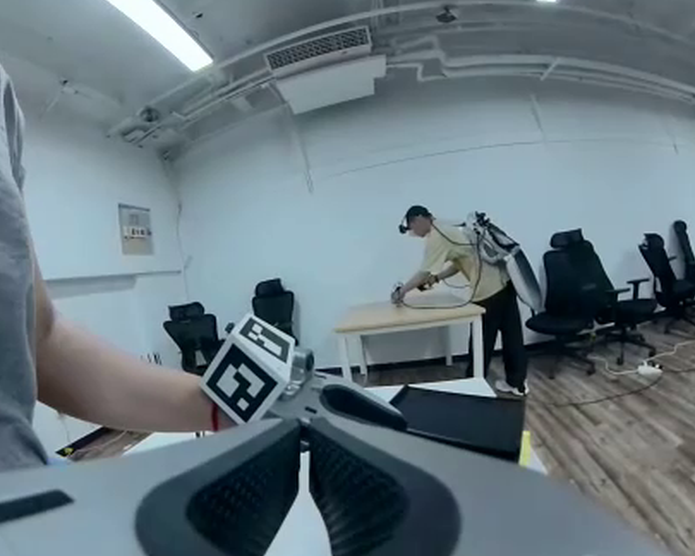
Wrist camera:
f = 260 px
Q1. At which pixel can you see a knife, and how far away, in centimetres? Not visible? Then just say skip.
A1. skip

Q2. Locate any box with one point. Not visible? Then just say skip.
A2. (460, 419)

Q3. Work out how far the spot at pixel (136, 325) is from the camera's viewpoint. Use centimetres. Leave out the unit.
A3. 200

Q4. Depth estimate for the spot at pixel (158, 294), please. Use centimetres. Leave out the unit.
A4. 235

